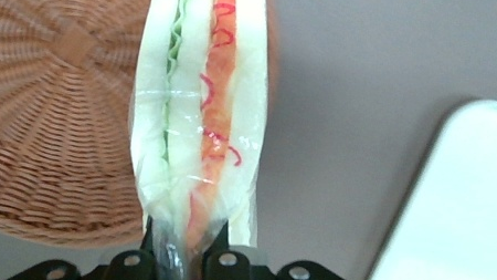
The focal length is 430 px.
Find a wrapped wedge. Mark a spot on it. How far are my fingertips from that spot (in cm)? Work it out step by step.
Where the fingertips would meet: pixel (193, 226), depth ≈ 16.3 cm
Wrapped wedge: pixel (200, 116), depth ≈ 15.8 cm
Ahead = object depth - fingertip depth = 15.8 - 16.3 = -0.5 cm
Right of the fingertips ≈ 0.3 cm
Down from the fingertips ≈ -4.2 cm
Distance = √(ahead² + right² + down²) = √((-0.5)² + 0.3² + (-4.2)²) = 4.2 cm
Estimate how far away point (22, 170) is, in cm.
34.6
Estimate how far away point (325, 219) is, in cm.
37.1
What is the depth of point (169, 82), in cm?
16.4
